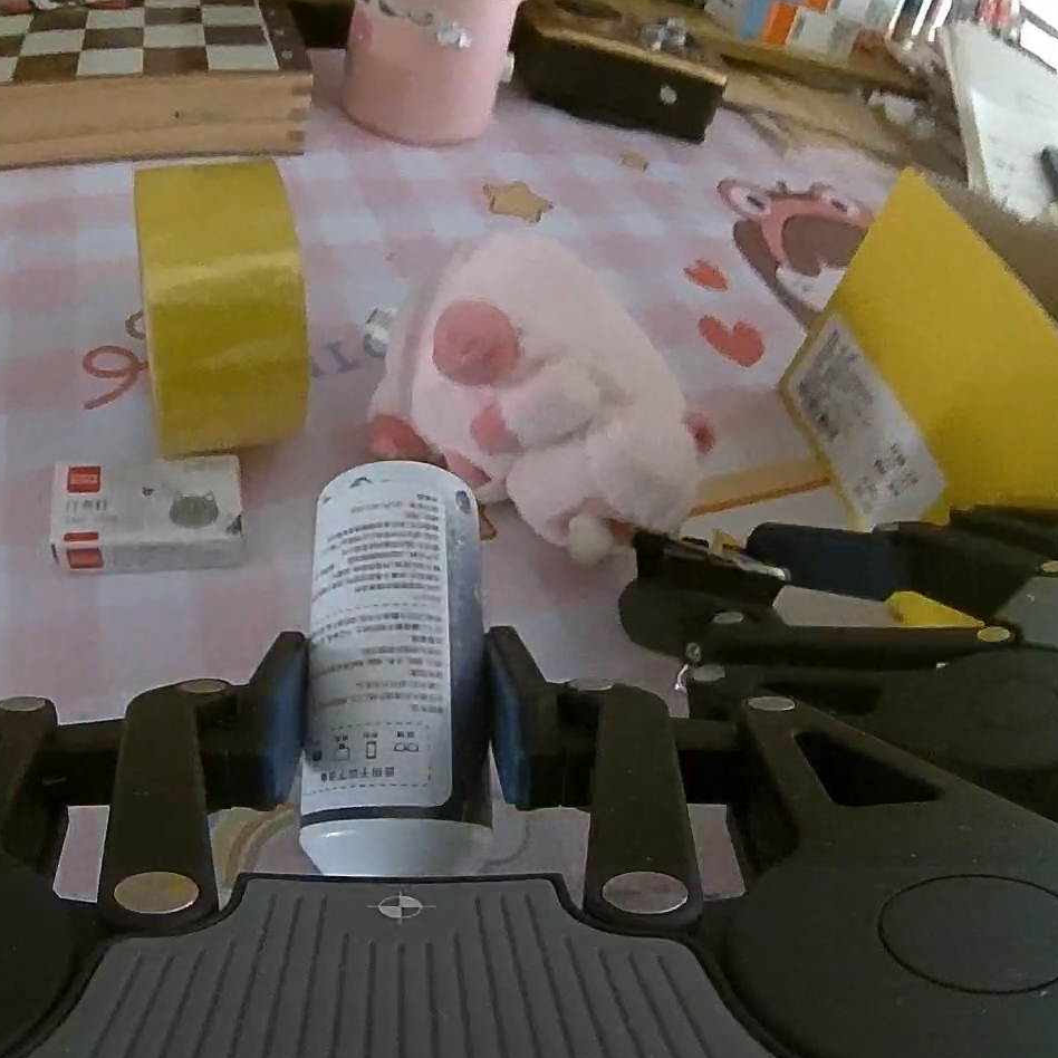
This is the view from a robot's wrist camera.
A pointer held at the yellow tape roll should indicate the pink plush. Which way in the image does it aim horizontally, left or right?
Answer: Right.
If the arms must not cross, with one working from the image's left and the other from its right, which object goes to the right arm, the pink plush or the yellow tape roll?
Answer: The pink plush.
